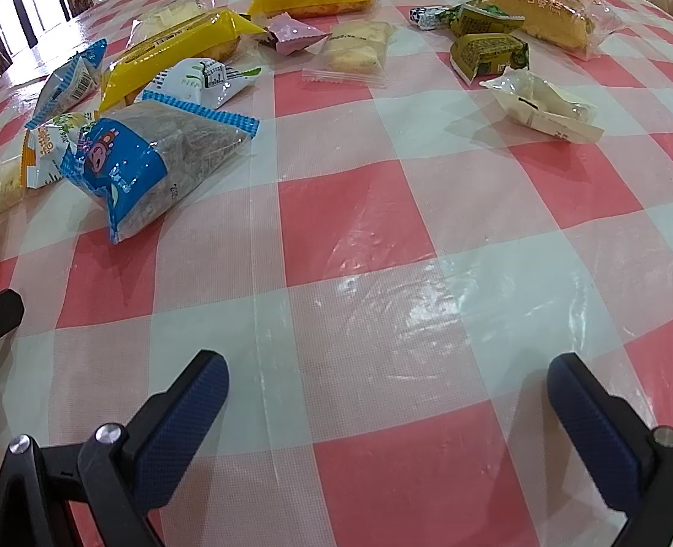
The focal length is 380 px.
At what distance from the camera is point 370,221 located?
0.477ft

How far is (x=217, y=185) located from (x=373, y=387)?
11.5 centimetres

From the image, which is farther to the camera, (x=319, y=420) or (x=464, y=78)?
(x=464, y=78)

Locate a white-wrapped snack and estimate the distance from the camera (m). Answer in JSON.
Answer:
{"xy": [542, 105], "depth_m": 0.153}

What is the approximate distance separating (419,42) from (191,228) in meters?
0.204

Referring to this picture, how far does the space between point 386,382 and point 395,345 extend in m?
0.013

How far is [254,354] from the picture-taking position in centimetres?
12.1

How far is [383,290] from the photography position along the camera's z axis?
0.423 feet

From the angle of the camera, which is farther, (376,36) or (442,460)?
(376,36)

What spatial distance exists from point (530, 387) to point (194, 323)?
0.380 ft

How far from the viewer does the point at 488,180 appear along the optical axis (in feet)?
0.495

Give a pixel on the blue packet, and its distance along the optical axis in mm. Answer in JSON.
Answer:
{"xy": [149, 160], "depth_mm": 133}

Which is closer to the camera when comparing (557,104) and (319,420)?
(319,420)

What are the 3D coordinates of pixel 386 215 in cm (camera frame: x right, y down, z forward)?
(2.0, -2.3, 14.7)

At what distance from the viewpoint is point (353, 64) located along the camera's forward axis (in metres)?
0.199

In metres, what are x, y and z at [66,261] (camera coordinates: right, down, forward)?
(-0.137, -0.003, 0.155)

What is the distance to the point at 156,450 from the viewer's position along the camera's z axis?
73 millimetres

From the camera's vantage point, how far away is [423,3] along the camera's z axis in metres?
0.282

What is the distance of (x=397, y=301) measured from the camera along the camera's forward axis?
0.126 meters
